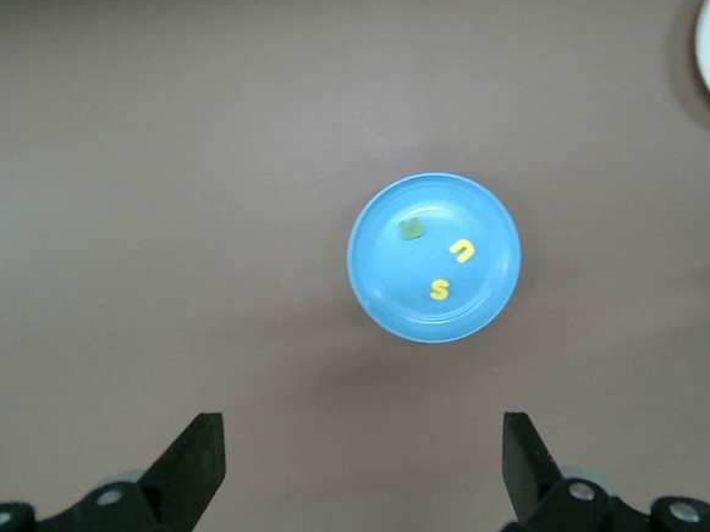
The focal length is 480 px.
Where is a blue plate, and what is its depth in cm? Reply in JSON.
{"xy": [433, 245], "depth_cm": 56.2}
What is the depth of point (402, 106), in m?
0.55
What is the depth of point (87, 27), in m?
0.53
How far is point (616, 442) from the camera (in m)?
0.60
